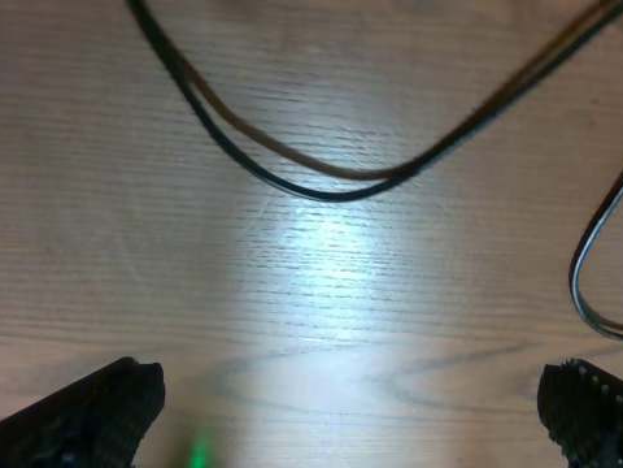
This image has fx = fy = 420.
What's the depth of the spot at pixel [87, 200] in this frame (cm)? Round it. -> Its depth is about 20 cm.
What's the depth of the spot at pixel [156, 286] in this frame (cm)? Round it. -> Its depth is about 22 cm.
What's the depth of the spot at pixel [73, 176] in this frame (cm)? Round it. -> Its depth is about 19 cm.
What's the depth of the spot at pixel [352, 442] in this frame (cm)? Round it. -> Its depth is about 32 cm.
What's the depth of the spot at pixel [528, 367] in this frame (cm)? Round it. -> Its depth is about 27 cm.
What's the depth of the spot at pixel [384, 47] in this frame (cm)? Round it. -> Its depth is about 16 cm.
